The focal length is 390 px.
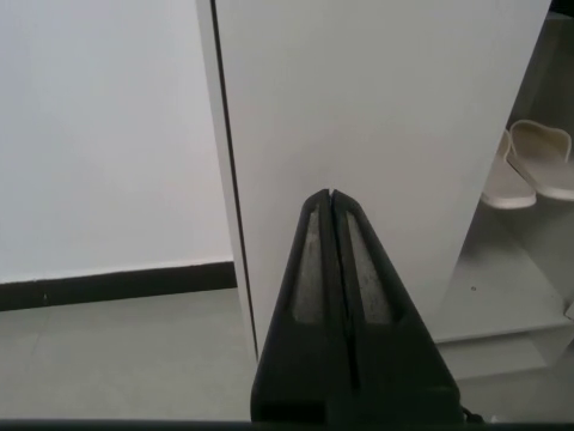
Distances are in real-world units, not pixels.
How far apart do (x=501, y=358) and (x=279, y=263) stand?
0.45 meters

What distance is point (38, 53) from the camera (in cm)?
45.4

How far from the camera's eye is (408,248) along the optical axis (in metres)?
0.36

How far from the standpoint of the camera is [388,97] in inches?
10.34

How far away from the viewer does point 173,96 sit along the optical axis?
501mm

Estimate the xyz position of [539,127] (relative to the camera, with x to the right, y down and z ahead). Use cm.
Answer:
(30.7, -10.7, 46.2)

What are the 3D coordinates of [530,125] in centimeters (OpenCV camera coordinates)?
(29.6, -11.0, 46.4)

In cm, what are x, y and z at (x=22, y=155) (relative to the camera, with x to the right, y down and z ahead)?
(-35.1, -8.0, 52.7)

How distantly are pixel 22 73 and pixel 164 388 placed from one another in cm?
45.8

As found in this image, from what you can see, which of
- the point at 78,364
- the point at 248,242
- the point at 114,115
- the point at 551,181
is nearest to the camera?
the point at 248,242

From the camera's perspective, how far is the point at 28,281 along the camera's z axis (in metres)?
0.66

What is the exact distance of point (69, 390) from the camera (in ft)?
1.92

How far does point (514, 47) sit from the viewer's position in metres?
0.26

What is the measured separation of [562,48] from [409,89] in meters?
0.40

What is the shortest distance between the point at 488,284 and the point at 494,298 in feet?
0.08

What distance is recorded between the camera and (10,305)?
2.233ft

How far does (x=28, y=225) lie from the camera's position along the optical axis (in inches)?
23.48

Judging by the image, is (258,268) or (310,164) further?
(258,268)

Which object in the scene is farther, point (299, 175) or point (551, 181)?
point (551, 181)

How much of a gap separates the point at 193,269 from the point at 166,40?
1.226ft

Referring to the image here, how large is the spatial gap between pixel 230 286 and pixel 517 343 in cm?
48.7

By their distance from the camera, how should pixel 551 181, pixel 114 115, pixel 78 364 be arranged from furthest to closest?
pixel 78 364, pixel 114 115, pixel 551 181
